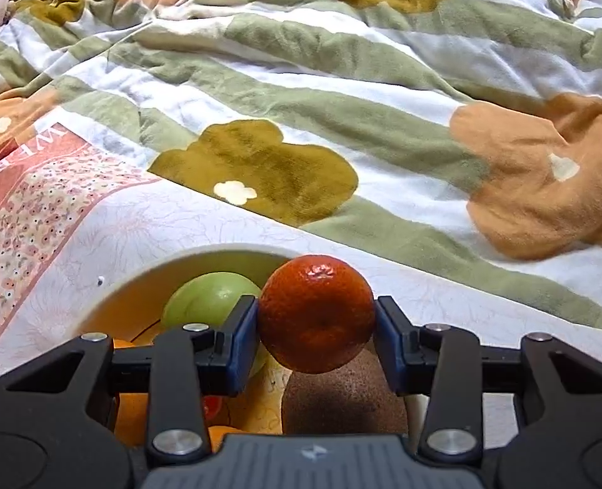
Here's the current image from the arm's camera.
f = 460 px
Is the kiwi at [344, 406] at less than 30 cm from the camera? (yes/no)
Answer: yes
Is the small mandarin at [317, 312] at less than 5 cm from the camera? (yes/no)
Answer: no
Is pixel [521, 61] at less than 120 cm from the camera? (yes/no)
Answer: yes
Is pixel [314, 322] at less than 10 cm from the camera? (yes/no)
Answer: no
